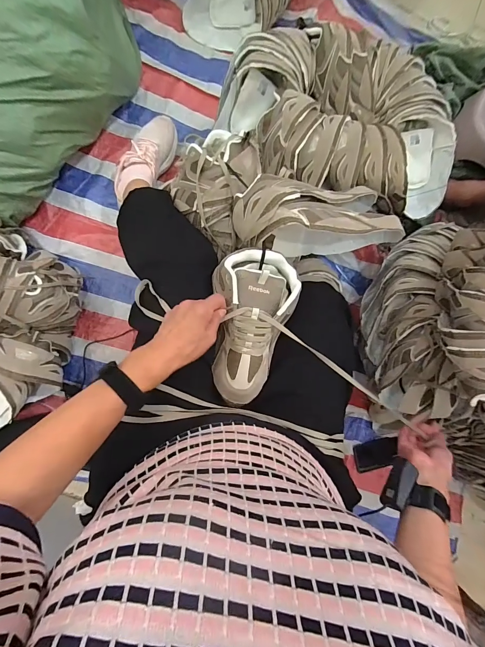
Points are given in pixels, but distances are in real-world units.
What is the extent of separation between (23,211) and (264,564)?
0.829 metres

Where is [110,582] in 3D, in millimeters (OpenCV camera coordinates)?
(-74, 145, 170)

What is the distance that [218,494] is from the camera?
0.238 metres

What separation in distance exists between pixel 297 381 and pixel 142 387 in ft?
0.867

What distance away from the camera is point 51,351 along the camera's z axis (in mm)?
655

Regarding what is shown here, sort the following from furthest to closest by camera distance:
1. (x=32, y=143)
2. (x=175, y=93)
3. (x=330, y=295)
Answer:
(x=175, y=93) → (x=32, y=143) → (x=330, y=295)

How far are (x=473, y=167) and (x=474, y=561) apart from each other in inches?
44.05

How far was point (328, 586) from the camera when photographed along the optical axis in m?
0.191

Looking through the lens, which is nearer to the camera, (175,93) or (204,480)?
(204,480)

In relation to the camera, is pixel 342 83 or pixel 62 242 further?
pixel 62 242

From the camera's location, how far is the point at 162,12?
0.822 metres

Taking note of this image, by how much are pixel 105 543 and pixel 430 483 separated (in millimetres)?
463

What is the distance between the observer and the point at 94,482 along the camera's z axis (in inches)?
16.89

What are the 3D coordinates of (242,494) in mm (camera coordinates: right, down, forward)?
(0, 142, 253)

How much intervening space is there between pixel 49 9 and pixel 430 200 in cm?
85.4

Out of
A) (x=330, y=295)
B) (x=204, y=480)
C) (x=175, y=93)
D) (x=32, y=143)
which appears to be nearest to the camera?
(x=204, y=480)

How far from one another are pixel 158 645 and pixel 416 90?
2.965 feet

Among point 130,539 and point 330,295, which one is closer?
point 130,539

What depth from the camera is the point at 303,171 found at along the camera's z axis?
2.098ft

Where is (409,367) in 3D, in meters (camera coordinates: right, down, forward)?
(0.370, 0.097, 0.673)

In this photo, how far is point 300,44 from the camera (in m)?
0.610

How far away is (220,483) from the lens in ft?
0.876

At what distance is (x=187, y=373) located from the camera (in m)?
0.468
